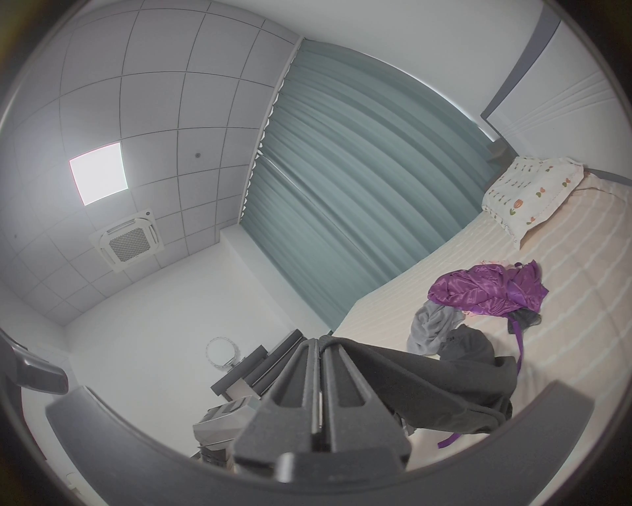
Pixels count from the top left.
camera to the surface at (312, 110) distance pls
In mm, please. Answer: 1547 millimetres
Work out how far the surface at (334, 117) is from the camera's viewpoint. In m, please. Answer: 1.462 metres
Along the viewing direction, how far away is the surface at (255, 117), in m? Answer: 1.797 metres
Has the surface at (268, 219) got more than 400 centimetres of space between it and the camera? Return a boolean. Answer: False
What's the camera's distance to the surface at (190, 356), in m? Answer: 2.069 metres
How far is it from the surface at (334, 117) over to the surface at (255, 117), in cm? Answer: 110.7 centimetres
